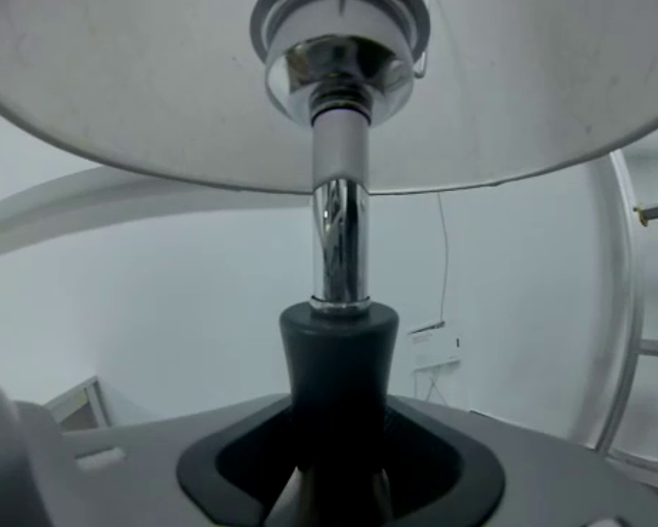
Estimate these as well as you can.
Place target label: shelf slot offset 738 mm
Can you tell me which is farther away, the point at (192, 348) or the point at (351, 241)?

the point at (192, 348)

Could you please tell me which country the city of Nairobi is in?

Nairobi is in Kenya.

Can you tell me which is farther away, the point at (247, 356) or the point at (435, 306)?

the point at (435, 306)

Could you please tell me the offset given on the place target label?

The offset given is 738 mm.

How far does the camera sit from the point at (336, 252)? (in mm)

approximately 78 millimeters

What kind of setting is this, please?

It looks like an indoor space with plain white walls.

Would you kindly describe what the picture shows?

A close wide-angle view shows an upright post with a shiny chrome section and a black lower part beneath a broad pale disc, with a white wall behind.

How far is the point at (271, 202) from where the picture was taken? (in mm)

approximately 846 millimeters

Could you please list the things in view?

Chrome and black post, pale disc, white wall, thin cord, white tag

